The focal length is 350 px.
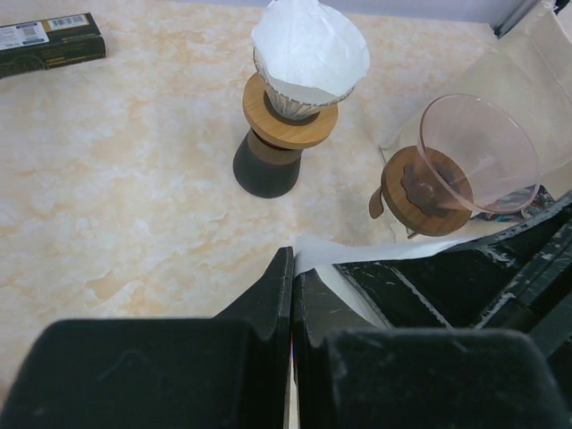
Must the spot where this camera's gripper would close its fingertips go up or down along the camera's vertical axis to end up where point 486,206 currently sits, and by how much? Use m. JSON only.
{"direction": "up", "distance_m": 0.026}

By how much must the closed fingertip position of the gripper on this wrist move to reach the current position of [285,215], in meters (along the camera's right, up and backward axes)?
(-0.008, 0.018, -0.316)

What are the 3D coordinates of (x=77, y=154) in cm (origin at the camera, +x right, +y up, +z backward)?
(-26.6, 7.6, -43.1)

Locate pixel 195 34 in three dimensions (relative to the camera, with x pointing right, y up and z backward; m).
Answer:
(-0.152, 0.289, -0.554)

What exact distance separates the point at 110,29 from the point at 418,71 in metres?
0.526

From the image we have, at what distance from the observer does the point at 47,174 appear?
41.3cm

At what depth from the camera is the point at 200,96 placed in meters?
0.508

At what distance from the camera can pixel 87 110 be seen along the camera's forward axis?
1.503ft

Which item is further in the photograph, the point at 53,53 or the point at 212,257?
the point at 53,53

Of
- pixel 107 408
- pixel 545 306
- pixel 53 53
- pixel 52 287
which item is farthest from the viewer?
pixel 53 53

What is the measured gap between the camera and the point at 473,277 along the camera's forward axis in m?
0.160

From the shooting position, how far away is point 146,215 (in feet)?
1.382

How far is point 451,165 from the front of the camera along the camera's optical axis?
360 millimetres

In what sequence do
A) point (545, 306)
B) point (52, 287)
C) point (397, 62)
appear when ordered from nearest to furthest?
point (545, 306), point (52, 287), point (397, 62)

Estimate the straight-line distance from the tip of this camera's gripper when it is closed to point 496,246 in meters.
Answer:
0.090

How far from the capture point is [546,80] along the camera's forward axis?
1.111 ft

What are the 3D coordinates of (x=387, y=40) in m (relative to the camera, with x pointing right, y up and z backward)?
(0.185, 0.333, -0.661)

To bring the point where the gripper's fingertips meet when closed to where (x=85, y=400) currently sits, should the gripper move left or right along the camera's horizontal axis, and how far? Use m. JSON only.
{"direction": "left", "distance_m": 0.019}

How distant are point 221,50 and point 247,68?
0.168 ft

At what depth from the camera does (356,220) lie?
1.599ft

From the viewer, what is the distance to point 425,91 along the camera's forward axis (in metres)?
0.628

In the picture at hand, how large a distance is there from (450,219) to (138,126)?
0.401m

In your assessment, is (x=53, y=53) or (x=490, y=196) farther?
(x=53, y=53)

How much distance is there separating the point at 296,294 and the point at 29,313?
37.9 centimetres

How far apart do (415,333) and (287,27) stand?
0.310 meters

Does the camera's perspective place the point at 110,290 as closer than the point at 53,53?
Yes

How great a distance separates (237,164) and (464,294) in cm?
34.2
